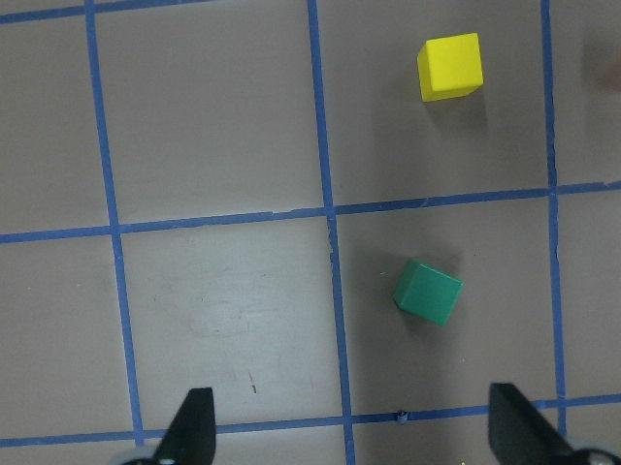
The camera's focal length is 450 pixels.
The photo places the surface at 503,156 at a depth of 0.483 m.
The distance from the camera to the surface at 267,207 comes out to 0.494 m.
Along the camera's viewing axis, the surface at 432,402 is 0.507 m out.
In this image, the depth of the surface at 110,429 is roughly 0.520 m.
